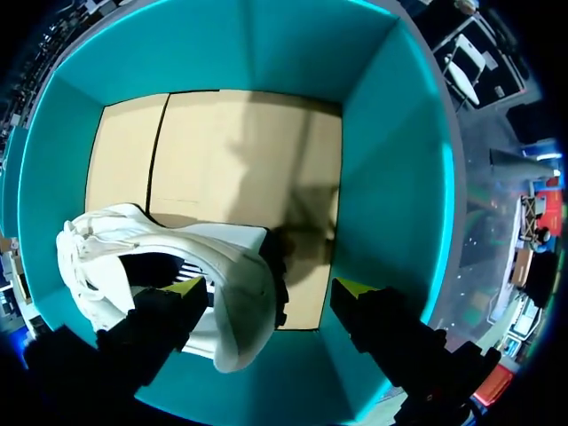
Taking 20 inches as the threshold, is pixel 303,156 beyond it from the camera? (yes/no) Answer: no
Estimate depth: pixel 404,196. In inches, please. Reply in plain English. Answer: Pixel 404,196 is at a depth of 3.5 inches.
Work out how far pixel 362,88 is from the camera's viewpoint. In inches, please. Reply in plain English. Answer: The depth of pixel 362,88 is 5.3 inches.
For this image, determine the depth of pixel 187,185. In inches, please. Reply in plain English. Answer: The range from the camera to pixel 187,185 is 7.2 inches.
